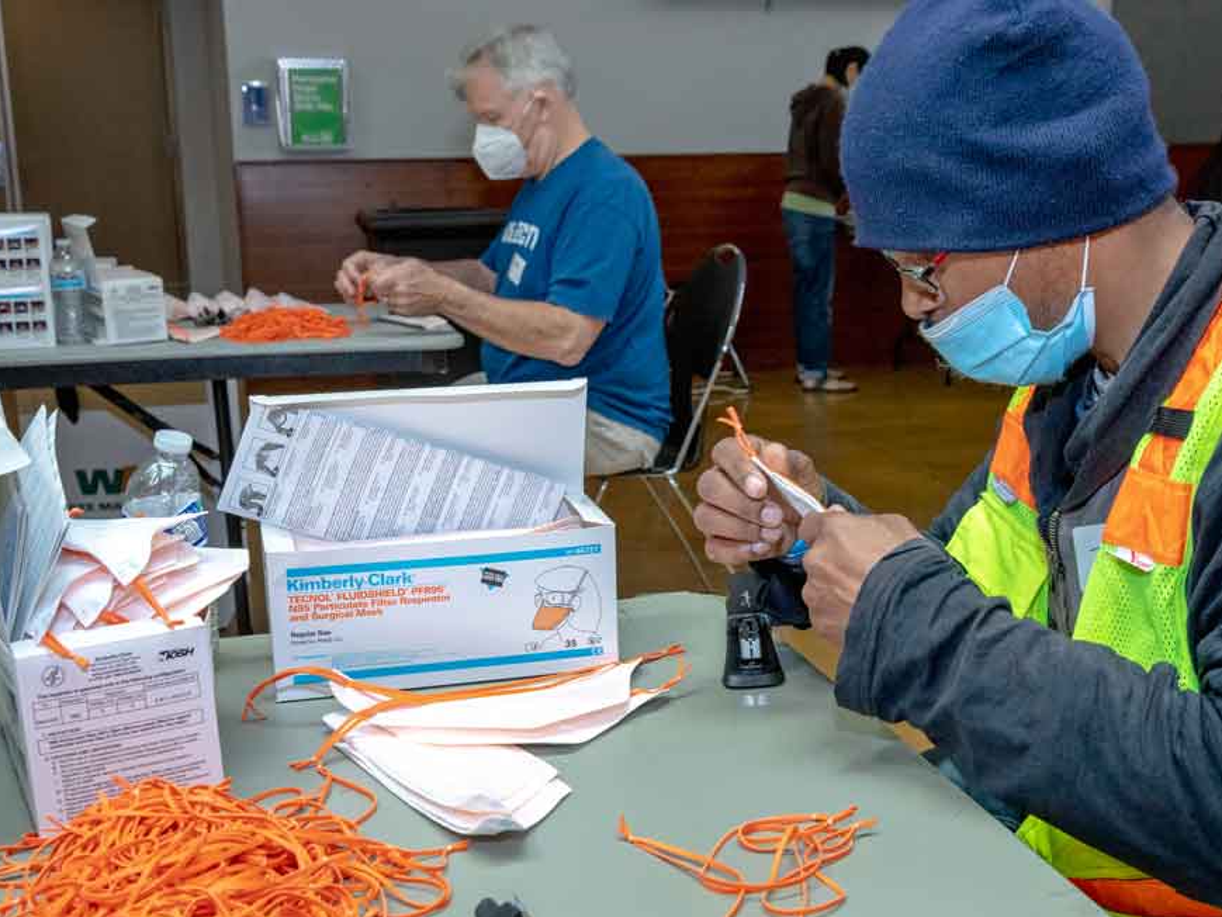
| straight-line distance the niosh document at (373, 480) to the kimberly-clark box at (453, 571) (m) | 0.10 |
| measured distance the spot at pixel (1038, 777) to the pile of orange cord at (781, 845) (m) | 0.17 |
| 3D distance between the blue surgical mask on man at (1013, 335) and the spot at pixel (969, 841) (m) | 0.37 |
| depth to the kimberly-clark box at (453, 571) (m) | 1.62 |
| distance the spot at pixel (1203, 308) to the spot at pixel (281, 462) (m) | 0.68 |
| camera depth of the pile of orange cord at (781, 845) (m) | 1.40 |
